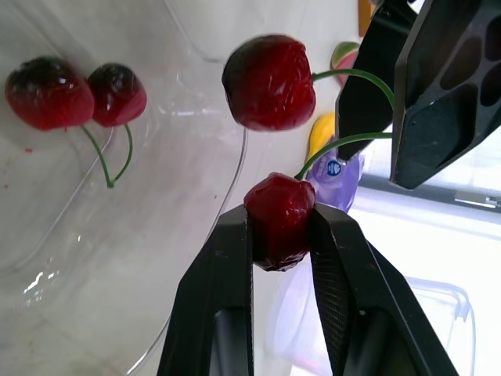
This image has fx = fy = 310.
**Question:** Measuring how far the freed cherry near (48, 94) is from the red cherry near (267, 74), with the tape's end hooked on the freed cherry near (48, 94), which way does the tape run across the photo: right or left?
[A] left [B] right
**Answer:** B

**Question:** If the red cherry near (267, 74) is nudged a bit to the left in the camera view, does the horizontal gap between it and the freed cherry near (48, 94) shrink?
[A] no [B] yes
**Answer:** B

